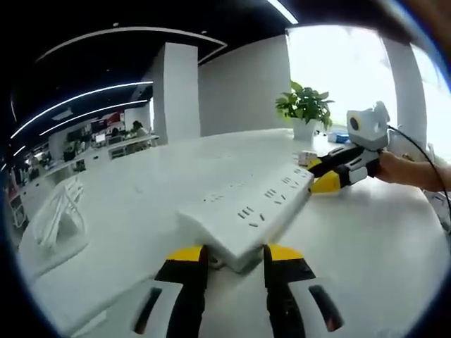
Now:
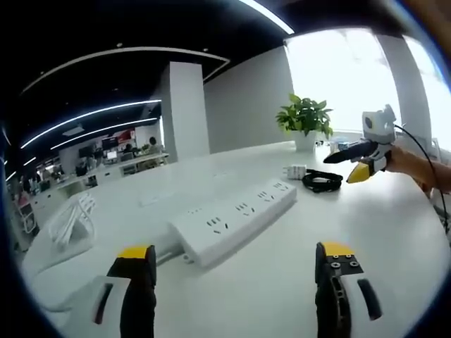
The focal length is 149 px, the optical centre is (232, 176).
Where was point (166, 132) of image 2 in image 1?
[157, 114]
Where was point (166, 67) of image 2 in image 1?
[161, 48]
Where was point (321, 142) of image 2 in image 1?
[317, 132]
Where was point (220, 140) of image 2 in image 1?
[212, 123]
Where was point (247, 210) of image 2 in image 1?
[278, 198]
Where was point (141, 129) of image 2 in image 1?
[130, 112]
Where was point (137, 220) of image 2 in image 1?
[135, 210]
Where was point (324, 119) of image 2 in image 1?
[324, 110]
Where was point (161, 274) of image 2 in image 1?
hidden
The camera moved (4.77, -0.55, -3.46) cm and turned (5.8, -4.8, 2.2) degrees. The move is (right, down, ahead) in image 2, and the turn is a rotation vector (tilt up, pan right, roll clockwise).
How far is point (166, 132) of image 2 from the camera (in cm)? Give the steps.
Same point in image 1: (157, 114)
Lens distortion: too large to triangulate
Depth ≈ 270.3 cm
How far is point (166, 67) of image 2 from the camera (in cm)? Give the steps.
Same point in image 1: (161, 48)
Lens distortion: too large to triangulate
Depth ≈ 226.7 cm
